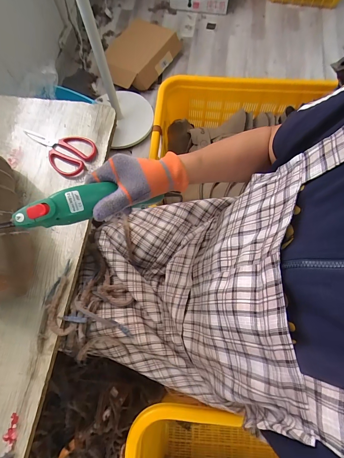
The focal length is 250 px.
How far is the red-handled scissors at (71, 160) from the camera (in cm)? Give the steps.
Edge pixels: (26, 135), (95, 144)
Actual size across the line of sight ≈ 16.0 cm
Apparent size = sqrt((95 - 26)^2 + (144 - 135)^2) = 70 px
Depth = focal length * actual size / apparent size = 250 * 16.0 / 70 = 57.1 cm
